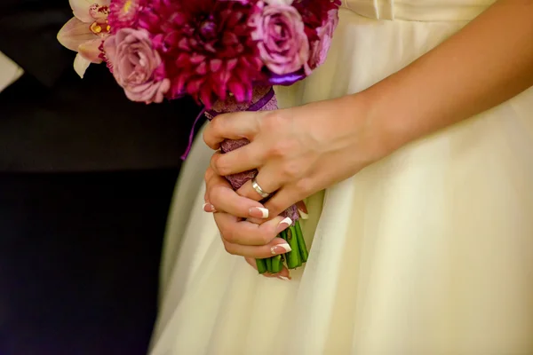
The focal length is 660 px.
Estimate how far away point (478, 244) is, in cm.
55.8
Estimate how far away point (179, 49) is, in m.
0.507
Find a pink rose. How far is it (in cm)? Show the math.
Position in the image: (136, 65)
Opposite edges: (117, 31), (156, 102)
Span in the image = √((156 − 117)² + (102 − 31)²) = 81 px
Real span ≈ 6.3 cm
Depth = focal length × real span ÷ span in the image = 660 × 6.3 ÷ 81 = 51.3 cm
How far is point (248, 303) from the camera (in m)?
0.652
